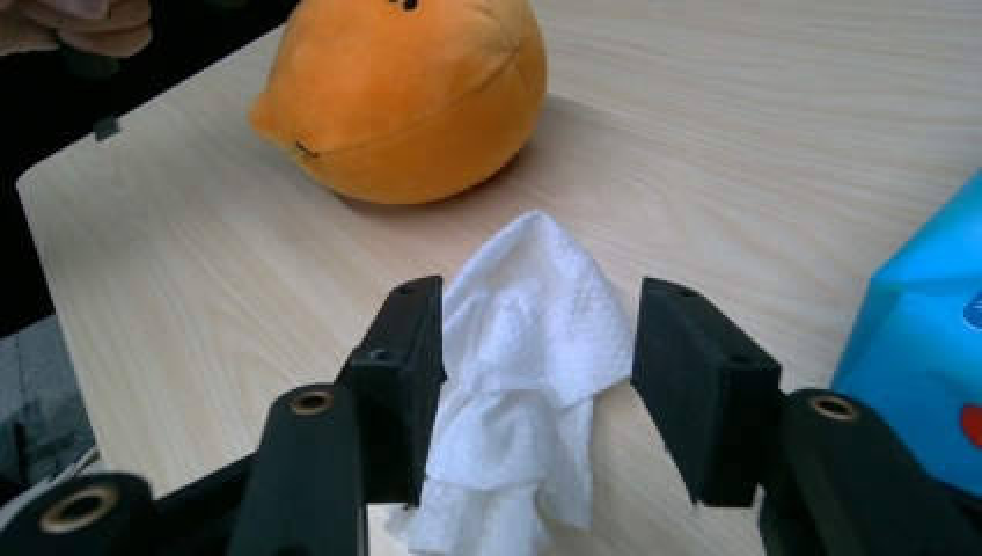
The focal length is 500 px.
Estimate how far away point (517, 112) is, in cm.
23.0
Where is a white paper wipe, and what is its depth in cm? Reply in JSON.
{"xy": [536, 330], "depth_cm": 17.9}
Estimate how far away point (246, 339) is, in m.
0.241
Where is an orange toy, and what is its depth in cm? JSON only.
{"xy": [397, 105], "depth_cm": 21.0}
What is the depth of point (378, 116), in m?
0.212
